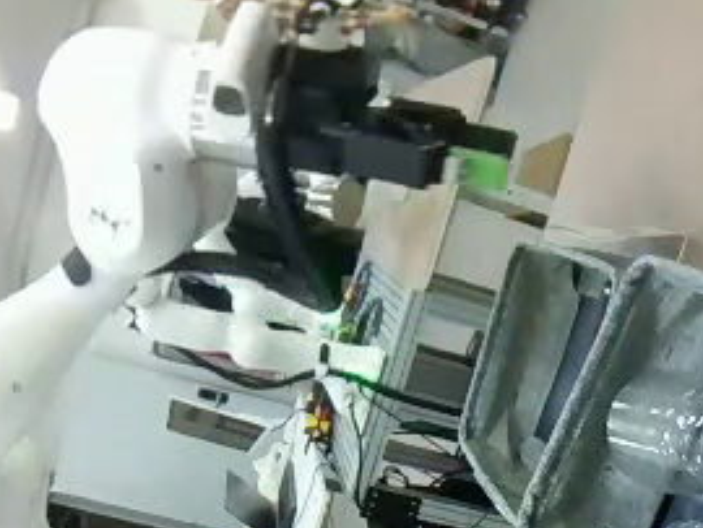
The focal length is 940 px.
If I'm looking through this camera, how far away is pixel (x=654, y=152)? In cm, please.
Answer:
86.2 cm
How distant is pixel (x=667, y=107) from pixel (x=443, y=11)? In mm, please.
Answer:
4132 mm
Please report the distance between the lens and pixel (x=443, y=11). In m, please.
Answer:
4.819 m
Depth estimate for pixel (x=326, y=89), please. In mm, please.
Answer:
622 mm
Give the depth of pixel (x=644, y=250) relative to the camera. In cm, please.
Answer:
79.4 cm
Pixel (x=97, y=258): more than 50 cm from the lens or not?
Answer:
yes
